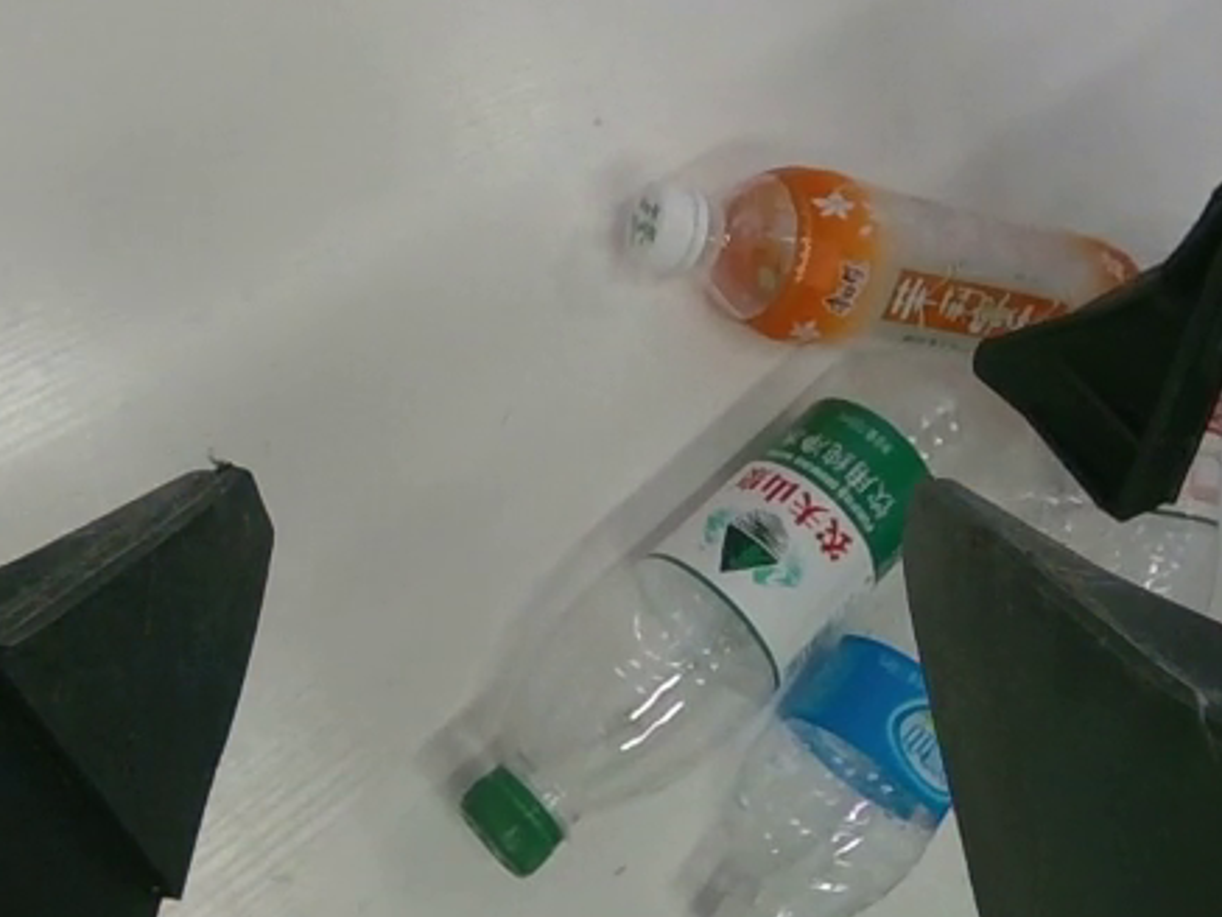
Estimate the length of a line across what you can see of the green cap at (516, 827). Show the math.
Real size ≈ 3.1 cm
Opposite edges: (473, 784), (547, 857)
Apparent size = √((547 − 473)² + (857 − 784)²) = 104 px
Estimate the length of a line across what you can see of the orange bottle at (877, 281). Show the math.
Real size ≈ 5.0 cm
Opposite edges: (875, 333), (882, 190)
Apparent size = √((882 − 875)² + (333 − 190)²) = 143 px
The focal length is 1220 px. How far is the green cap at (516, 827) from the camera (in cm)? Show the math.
Depth = focal length × real size / apparent size = 1220 × 3.1 / 104 = 36.4 cm
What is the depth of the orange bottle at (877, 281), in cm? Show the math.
Depth = focal length × real size / apparent size = 1220 × 5.0 / 143 = 42.7 cm
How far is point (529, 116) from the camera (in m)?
0.43
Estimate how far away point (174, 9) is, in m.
0.38
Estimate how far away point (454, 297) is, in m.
0.42
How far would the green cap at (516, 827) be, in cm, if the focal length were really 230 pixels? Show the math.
Depth = focal length × real size / apparent size = 230 × 3.1 / 104 = 6.9 cm
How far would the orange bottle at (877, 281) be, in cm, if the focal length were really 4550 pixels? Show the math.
Depth = focal length × real size / apparent size = 4550 × 5.0 / 143 = 159.1 cm
